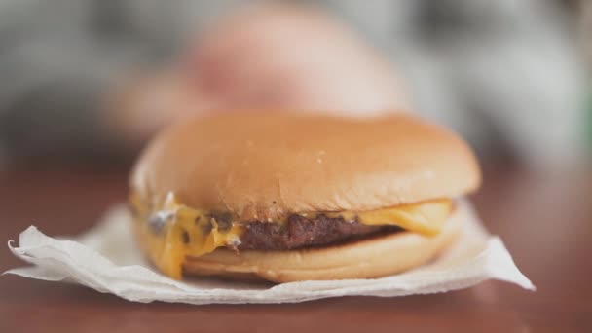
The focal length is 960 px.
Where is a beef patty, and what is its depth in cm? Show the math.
Location: (305, 234)
Opposite edges: (240, 238), (400, 228)
Span in pixels = √((400 - 240)² + (238 - 228)²) = 160 px
Physical span ≈ 4.6 cm
Depth = focal length · physical span / span in pixels = 960 · 4.6 / 160 = 27.6 cm
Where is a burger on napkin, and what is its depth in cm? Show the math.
Location: (300, 195)
Opposite edges: (130, 203), (478, 183)
Span in pixels = √((478 - 130)² + (203 - 183)²) = 349 px
Physical span ≈ 10.3 cm
Depth = focal length · physical span / span in pixels = 960 · 10.3 / 349 = 28.3 cm
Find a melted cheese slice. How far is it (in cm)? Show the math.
Location: (213, 236)
Opposite edges: (140, 236), (450, 212)
Span in pixels = √((450 - 140)² + (236 - 212)²) = 311 px
Physical span ≈ 9.2 cm
Depth = focal length · physical span / span in pixels = 960 · 9.2 / 311 = 28.4 cm
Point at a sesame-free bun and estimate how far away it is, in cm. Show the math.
Location: (303, 165)
Opposite edges: (136, 165), (475, 162)
Span in pixels = √((475 - 136)² + (165 - 162)²) = 339 px
Physical span ≈ 10.2 cm
Depth = focal length · physical span / span in pixels = 960 · 10.2 / 339 = 28.9 cm
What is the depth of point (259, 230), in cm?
27.6
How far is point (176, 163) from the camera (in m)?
0.299
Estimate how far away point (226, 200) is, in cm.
27.6
